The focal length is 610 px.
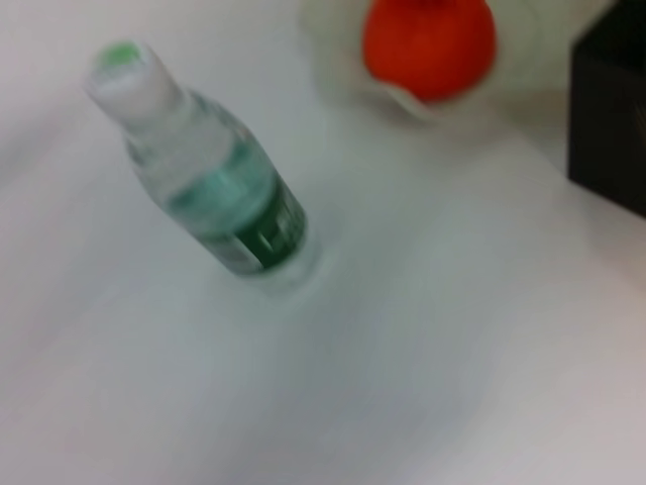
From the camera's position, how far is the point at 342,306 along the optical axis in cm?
36.2

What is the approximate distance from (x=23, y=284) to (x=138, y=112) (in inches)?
10.20

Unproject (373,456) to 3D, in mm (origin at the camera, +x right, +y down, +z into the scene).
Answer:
(23, 109, 316)

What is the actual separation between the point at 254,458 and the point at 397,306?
0.376 ft

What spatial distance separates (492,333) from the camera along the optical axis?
32.7 centimetres

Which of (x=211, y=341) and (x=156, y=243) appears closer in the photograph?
(x=211, y=341)

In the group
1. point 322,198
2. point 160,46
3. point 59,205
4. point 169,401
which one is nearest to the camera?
point 169,401

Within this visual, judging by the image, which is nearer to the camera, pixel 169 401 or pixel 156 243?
pixel 169 401

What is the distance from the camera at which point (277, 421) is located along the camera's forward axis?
34.1 cm

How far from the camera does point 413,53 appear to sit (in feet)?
1.246

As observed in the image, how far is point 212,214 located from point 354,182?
5.03 inches

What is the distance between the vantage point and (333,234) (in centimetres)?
38.9

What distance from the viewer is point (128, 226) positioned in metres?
0.449

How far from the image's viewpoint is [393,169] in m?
0.400

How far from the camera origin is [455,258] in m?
0.355

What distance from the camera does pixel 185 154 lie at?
281mm

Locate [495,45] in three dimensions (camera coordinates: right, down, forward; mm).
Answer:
(108, -129, 401)

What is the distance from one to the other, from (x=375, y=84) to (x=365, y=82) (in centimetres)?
1.9

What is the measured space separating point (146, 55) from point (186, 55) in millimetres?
293

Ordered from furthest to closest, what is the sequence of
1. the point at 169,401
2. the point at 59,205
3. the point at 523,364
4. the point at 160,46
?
the point at 160,46, the point at 59,205, the point at 169,401, the point at 523,364

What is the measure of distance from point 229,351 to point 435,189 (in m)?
0.161

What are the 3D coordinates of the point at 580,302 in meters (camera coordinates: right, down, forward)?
(0.131, 0.031, 0.321)

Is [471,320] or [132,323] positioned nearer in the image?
[471,320]
